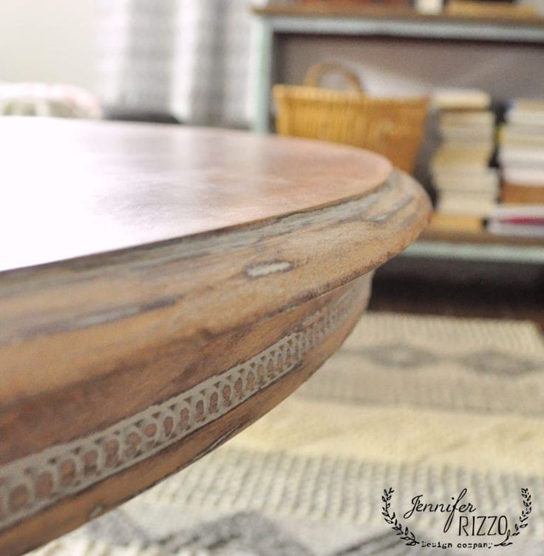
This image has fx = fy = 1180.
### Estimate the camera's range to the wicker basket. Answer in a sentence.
The camera is 268 centimeters from the wicker basket.

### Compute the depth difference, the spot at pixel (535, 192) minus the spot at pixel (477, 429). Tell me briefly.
Roughly 71 centimeters farther from the camera.

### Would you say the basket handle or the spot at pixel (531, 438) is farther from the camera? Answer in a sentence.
The more distant is the basket handle.

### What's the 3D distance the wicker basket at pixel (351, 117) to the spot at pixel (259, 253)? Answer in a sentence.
My estimate is 151 centimeters.

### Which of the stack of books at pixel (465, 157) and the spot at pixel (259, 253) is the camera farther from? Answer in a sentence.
My answer is the stack of books at pixel (465, 157).

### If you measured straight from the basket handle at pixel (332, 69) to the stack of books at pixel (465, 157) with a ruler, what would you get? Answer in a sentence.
My estimate is 40 centimeters.

